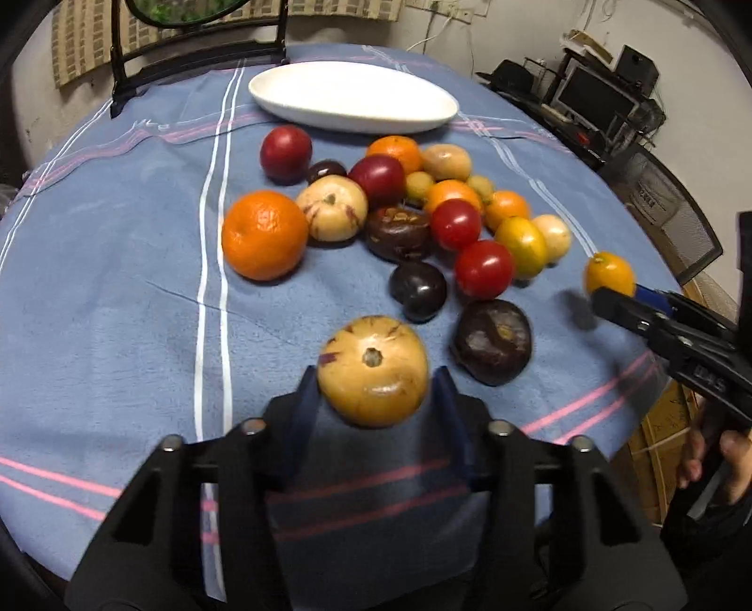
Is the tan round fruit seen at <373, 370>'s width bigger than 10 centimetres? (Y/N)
N.

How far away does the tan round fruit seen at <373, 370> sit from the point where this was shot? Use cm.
10.4

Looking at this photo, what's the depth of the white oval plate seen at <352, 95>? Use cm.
31.2

